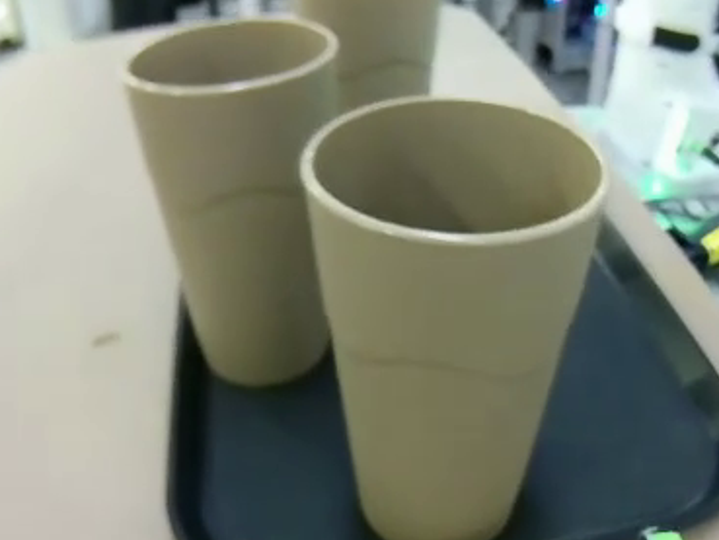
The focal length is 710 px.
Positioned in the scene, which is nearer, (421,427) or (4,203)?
(421,427)

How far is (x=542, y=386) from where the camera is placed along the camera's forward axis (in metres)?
0.216

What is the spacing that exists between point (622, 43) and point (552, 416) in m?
0.570

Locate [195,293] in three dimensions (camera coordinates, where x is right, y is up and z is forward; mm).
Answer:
(-74, -10, 315)

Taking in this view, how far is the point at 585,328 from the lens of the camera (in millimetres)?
371

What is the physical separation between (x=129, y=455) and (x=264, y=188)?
145 mm

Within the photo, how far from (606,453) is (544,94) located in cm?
41.2

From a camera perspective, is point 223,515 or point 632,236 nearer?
point 223,515

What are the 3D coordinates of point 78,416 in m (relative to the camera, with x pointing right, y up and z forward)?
(-0.142, -0.072, 0.335)

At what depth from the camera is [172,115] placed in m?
0.247

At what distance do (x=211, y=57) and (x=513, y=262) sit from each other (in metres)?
0.199

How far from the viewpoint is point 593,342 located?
361mm

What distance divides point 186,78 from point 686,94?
2.041 feet

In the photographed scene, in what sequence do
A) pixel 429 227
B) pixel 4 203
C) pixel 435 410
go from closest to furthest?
pixel 435 410 < pixel 429 227 < pixel 4 203

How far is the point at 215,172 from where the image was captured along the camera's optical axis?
10.31 inches

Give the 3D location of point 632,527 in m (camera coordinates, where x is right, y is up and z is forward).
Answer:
(0.114, -0.107, 0.269)

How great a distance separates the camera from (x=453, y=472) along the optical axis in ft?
0.738

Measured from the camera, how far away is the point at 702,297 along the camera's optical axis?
1.283 feet

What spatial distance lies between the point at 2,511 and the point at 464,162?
0.832 ft

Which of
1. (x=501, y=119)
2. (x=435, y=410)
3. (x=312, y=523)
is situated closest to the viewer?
(x=435, y=410)

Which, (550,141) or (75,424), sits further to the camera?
(75,424)

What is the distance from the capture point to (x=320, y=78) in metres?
0.261

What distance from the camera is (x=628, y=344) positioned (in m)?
0.360
